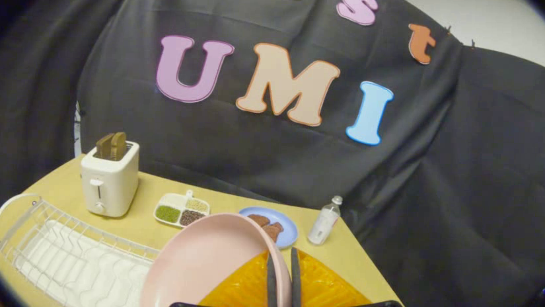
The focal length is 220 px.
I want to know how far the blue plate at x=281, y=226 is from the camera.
The camera is 667 mm from the blue plate at x=281, y=226.

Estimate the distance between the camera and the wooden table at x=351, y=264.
Depth: 567 mm.

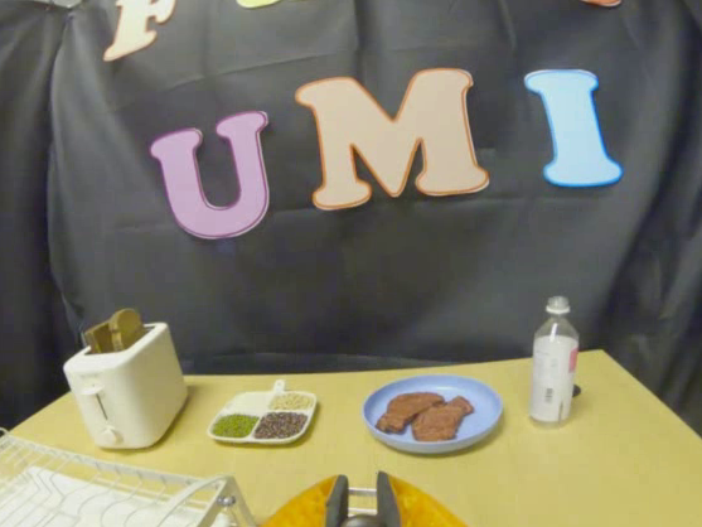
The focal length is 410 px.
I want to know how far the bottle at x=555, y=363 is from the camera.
The camera is 476 mm from the bottle at x=555, y=363.

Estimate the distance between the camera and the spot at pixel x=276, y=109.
Depth: 836 mm.

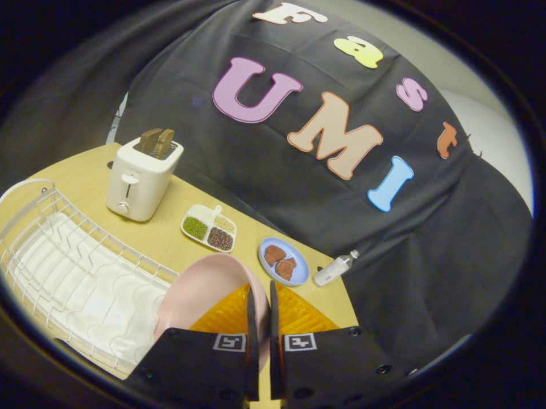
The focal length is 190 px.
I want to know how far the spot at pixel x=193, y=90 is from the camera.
The camera is 560 mm from the spot at pixel x=193, y=90.

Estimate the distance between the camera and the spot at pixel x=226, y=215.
Depth: 634 mm.

